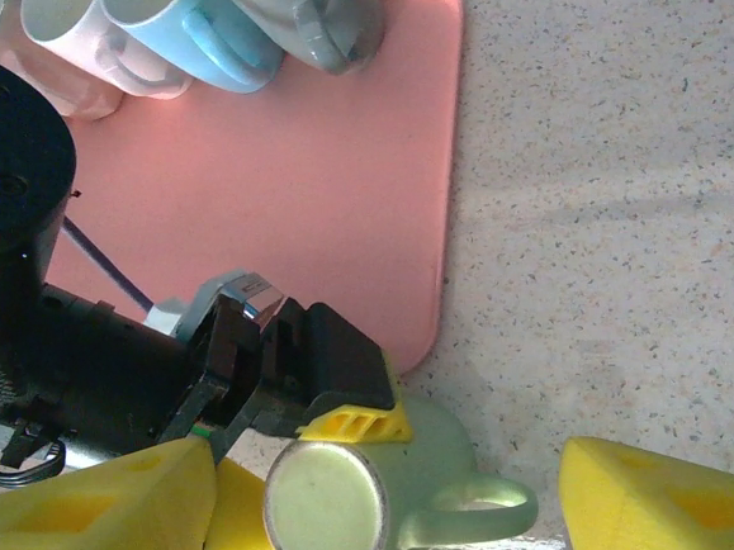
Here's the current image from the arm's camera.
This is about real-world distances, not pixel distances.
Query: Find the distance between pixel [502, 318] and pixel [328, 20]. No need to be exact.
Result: 8 inches
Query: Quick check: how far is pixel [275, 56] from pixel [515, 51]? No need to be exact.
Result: 7 inches
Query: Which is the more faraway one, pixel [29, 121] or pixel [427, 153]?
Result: pixel [427, 153]
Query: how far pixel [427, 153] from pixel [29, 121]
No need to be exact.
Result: 9 inches
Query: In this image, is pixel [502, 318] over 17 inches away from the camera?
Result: no
